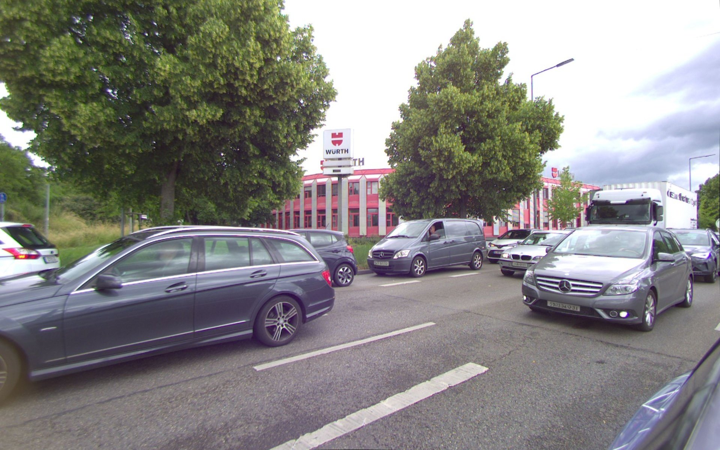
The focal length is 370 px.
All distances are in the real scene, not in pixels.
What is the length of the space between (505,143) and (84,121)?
1617cm

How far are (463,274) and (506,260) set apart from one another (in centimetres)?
137

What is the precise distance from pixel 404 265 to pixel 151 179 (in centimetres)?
866

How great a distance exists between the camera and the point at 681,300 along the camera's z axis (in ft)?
22.0

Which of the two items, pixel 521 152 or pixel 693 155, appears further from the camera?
pixel 693 155

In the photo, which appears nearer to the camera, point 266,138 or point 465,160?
point 266,138

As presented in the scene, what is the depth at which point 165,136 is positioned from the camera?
34.6ft

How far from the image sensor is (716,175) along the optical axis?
186 feet

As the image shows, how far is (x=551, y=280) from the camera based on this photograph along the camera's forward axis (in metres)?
5.91

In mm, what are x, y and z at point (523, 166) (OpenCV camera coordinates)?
(7877, -2424, 17415)

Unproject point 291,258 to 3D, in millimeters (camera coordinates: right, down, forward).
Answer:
(-833, 478, 4867)

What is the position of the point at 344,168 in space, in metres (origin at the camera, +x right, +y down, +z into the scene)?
(-0.78, -3.61, 26.87)

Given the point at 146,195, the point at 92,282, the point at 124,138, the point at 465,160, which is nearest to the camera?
the point at 92,282

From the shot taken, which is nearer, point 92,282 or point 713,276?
point 92,282

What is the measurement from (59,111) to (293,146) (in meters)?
5.87

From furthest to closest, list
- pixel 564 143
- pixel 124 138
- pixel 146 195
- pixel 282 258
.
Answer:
pixel 564 143, pixel 146 195, pixel 124 138, pixel 282 258

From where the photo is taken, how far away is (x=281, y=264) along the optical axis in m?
4.73

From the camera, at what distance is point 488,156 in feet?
56.4

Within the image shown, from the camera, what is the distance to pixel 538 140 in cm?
1899

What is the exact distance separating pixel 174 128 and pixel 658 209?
19405mm

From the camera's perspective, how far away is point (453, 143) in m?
16.1

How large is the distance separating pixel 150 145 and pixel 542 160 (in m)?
19.9

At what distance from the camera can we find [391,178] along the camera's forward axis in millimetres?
19359
